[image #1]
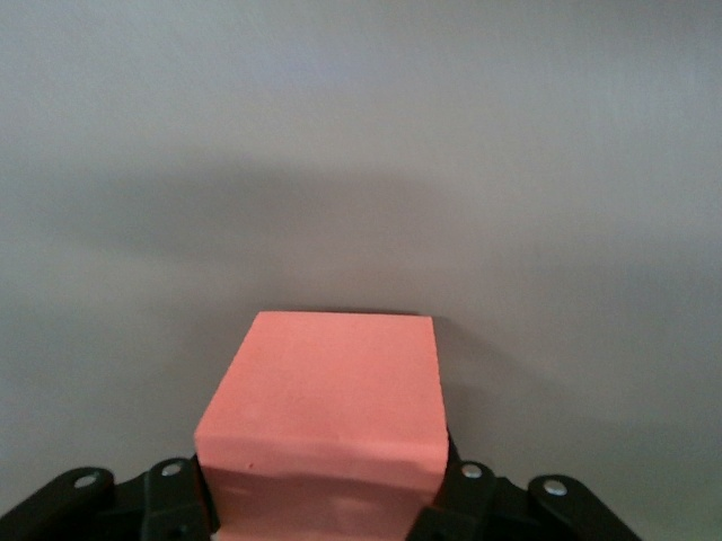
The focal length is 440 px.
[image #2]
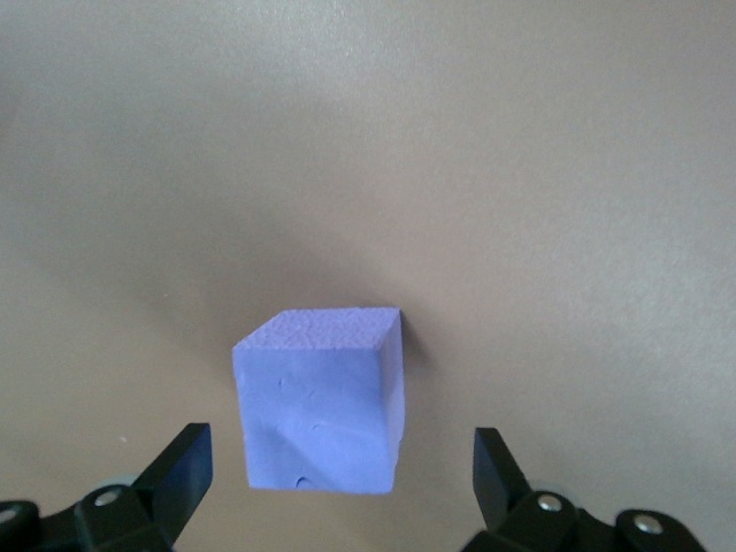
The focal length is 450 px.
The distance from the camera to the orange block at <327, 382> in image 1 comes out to 0.124 m.
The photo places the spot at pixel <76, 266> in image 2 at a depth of 0.238 m.
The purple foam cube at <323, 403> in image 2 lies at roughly 0.160 m from the camera.
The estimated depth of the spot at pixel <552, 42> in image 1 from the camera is 0.129 m.
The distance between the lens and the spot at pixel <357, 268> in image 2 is 0.214 m.
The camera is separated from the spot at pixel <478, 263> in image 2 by 0.204 m.
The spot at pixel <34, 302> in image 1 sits 0.185 m from the camera.
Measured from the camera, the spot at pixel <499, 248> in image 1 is 0.150 m away.
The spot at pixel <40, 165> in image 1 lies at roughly 0.164 m from the camera.
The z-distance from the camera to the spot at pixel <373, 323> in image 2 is 0.188 m.
